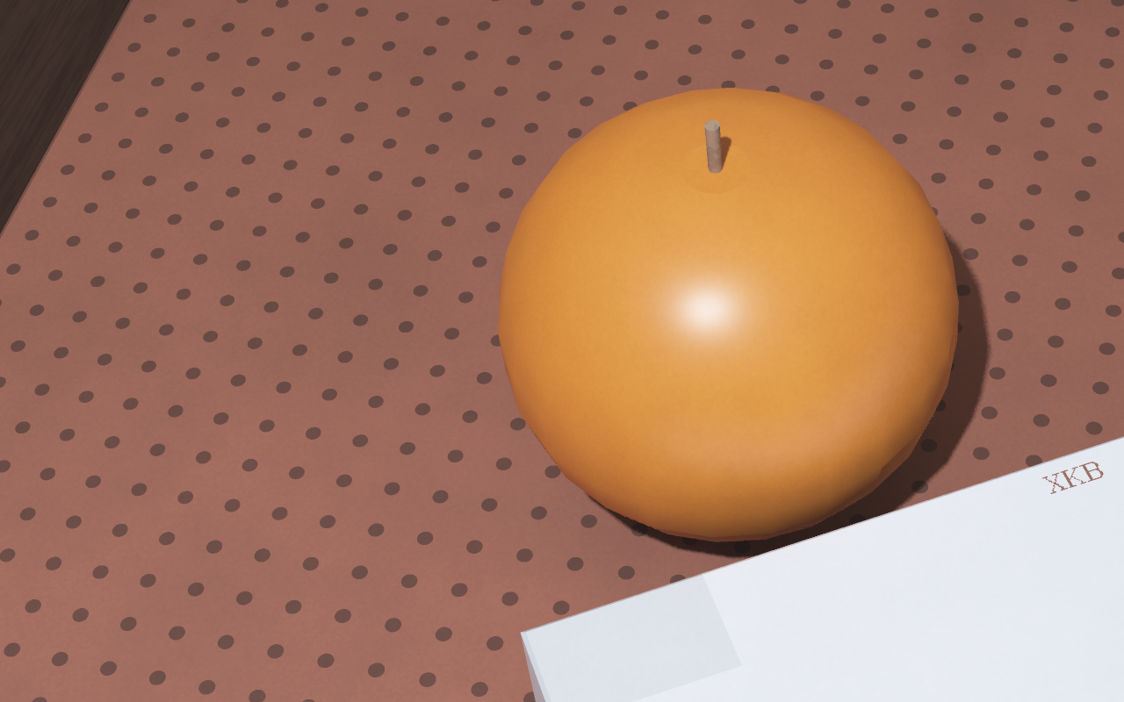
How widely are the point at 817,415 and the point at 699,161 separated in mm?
48

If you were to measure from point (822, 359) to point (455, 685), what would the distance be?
94 mm

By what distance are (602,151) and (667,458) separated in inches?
2.18

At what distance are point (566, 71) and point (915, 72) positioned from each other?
0.253 ft

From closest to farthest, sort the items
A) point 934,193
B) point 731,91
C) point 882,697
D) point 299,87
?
point 882,697
point 731,91
point 934,193
point 299,87

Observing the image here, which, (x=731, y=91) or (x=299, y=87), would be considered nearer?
(x=731, y=91)

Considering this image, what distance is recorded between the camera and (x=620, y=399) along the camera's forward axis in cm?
39.0

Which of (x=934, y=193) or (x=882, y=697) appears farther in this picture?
(x=934, y=193)

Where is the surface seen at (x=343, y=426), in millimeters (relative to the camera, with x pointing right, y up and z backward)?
(-43, -15, -464)

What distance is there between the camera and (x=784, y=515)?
40.3cm

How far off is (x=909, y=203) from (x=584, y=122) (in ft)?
0.410

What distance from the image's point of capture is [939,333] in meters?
0.401

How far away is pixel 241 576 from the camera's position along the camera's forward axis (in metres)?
0.444

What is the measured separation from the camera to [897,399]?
396mm

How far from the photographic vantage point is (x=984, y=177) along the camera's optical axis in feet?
1.603

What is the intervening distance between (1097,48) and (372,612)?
20.5 centimetres

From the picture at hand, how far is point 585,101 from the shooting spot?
0.515m

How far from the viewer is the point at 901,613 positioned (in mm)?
379

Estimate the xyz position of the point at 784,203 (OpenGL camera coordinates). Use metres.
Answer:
(0.037, 0.025, -0.389)

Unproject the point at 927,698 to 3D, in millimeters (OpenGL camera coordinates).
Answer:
(58, -55, -368)

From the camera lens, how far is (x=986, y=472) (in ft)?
1.447

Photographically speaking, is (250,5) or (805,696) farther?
(250,5)

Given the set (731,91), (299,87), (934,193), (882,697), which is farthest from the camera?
(299,87)
